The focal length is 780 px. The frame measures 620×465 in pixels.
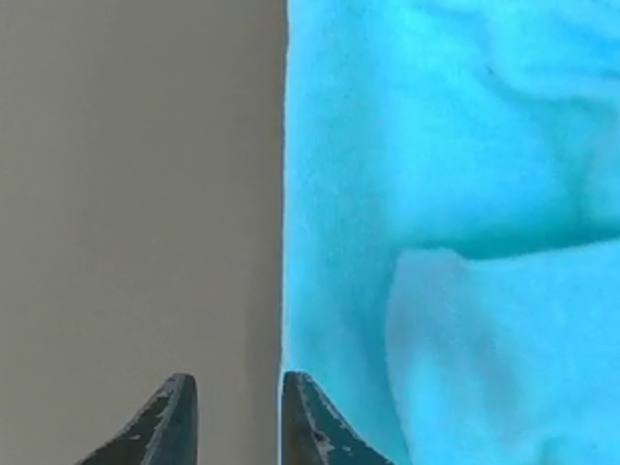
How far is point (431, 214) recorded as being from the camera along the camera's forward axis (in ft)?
0.537

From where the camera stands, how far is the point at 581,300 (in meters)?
0.151

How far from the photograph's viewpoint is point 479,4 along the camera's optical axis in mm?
164

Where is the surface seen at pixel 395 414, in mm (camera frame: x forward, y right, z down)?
(156, 17, 36)

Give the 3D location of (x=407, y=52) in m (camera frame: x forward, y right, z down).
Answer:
(0.167, 0.020, -0.037)

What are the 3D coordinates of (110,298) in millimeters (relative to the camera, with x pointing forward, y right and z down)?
(184, -48, 16)

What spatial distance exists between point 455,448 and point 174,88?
102mm

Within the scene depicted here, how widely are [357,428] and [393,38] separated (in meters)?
0.081

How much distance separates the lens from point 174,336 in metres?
0.180

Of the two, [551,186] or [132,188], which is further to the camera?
[132,188]

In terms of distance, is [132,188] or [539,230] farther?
[132,188]

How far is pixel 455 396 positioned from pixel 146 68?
103mm

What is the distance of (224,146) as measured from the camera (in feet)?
0.596

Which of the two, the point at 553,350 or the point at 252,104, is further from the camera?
the point at 252,104

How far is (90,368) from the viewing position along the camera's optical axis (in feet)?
0.602

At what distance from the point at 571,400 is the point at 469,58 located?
7.1 centimetres

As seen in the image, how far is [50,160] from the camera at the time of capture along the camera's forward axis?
189 mm

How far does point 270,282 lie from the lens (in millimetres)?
177

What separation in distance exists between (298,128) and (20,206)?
0.244 ft

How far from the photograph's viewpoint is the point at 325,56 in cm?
16.6
